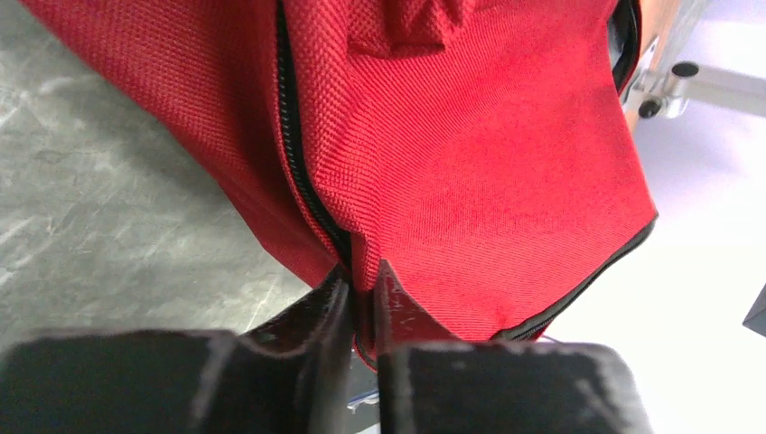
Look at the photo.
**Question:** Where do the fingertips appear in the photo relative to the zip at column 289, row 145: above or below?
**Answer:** Below.

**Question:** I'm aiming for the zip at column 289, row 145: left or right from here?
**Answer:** Left.

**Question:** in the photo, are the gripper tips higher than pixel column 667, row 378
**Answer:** Yes.

